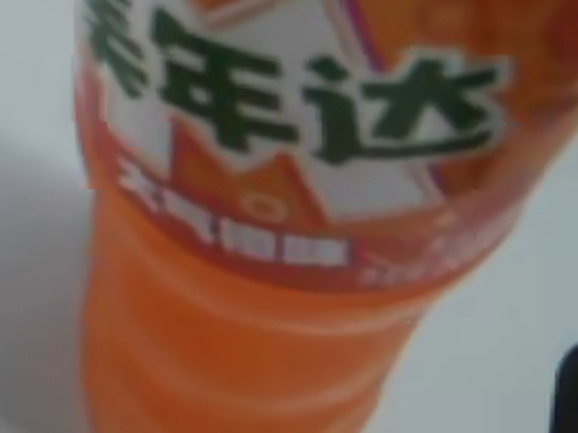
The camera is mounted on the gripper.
Question: Say the depth of the point at 549,343.
Answer: 23.8 cm.

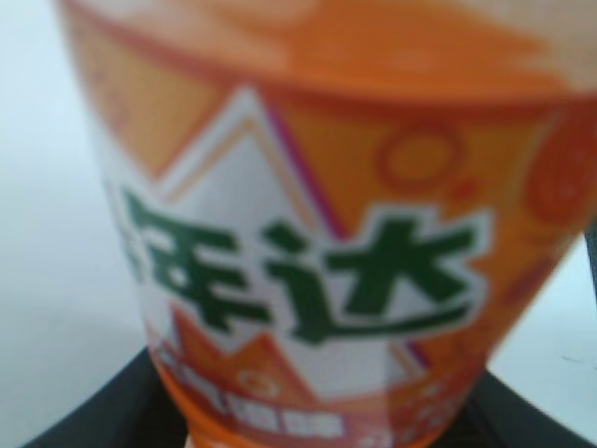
Question: Say the depth of the point at 48,111.
Answer: 24.9 cm.

